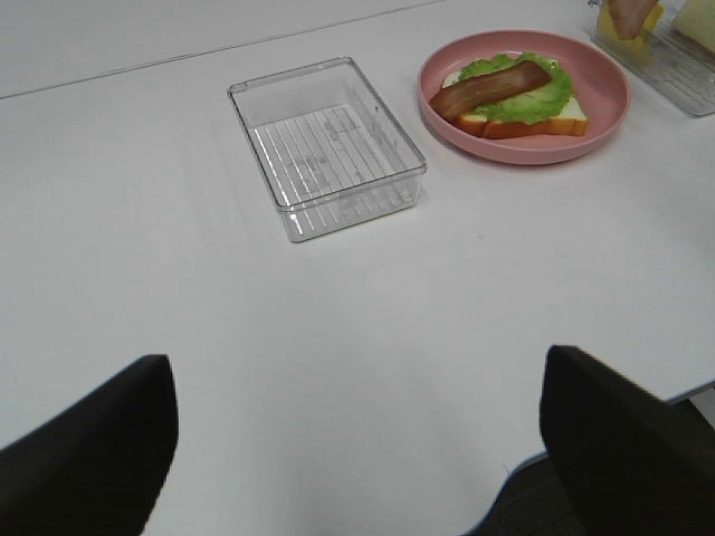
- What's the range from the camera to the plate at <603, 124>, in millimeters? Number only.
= 548
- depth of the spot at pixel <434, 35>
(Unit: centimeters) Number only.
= 69.2
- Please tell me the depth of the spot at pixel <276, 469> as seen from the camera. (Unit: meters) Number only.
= 0.351
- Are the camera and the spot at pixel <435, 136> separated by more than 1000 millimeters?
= No
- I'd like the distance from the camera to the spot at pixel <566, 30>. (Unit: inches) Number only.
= 27.1
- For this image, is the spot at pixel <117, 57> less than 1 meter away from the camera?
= Yes
